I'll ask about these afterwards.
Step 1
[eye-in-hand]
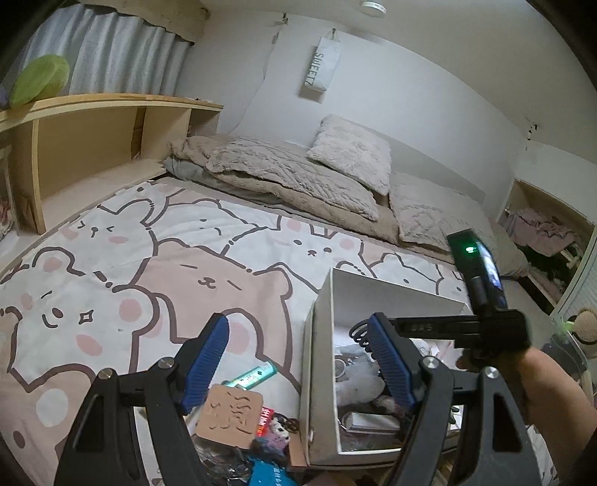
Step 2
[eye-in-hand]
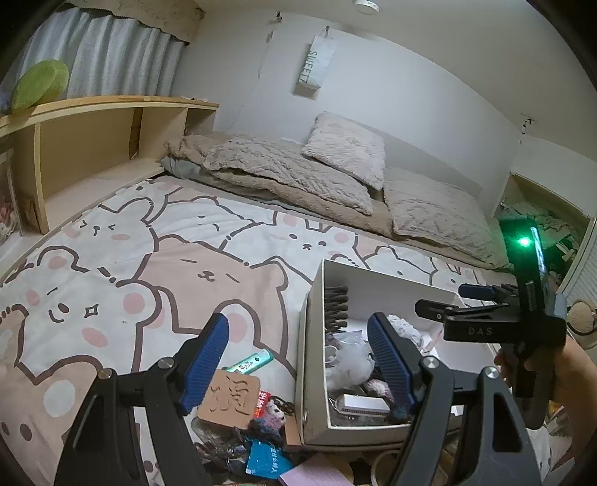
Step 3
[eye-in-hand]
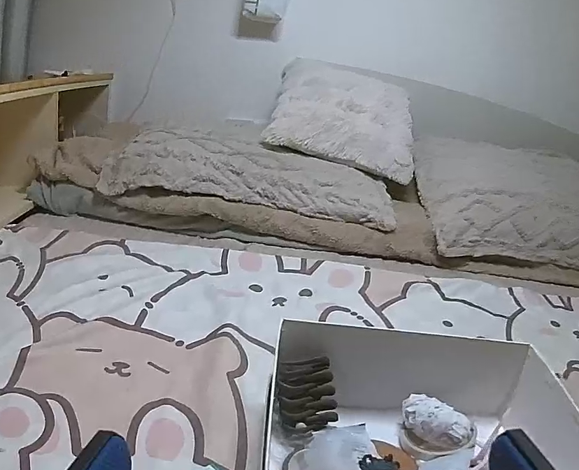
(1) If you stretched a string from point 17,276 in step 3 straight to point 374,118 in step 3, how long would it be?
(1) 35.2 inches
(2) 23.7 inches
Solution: 1
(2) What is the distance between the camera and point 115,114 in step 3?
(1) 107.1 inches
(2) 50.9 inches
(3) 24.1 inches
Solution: 2
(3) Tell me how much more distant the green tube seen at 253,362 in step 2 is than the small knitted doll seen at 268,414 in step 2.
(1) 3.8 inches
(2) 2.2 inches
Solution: 1
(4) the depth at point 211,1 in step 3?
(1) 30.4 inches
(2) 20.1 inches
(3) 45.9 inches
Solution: 3
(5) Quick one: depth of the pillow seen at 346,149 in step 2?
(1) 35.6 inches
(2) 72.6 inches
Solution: 1
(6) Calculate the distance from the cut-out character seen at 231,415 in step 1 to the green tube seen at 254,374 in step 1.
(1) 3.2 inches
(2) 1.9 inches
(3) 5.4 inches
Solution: 1
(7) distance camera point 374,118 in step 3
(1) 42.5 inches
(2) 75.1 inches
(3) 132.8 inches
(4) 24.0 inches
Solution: 1
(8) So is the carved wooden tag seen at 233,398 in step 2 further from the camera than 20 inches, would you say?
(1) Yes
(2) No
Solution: 2
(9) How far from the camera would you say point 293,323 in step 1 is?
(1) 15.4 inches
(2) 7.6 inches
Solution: 1
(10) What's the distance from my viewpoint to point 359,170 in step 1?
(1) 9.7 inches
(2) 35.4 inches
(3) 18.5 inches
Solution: 2
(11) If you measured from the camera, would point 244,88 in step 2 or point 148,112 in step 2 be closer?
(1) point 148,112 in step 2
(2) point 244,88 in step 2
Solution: 1
